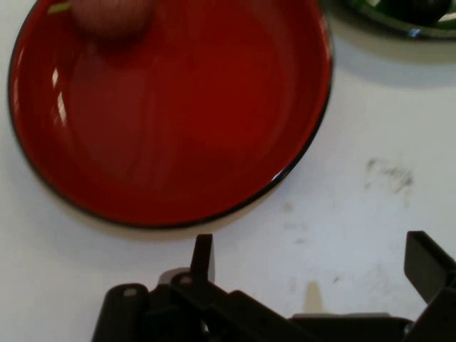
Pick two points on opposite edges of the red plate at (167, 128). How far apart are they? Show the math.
Physical span ~ 22.7 cm
Edge pixels: (11, 113), (323, 113)
Span in the image = 323 - 11 = 312 px
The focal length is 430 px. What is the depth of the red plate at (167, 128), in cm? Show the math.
Depth = focal length * physical span / span in the image = 430 * 22.7 / 312 = 31.3 cm
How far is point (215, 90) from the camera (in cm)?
35.0
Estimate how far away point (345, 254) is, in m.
0.31
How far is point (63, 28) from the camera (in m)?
0.35
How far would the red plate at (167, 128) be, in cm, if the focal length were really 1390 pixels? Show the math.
Depth = focal length * physical span / span in the image = 1390 * 22.7 / 312 = 101.1 cm
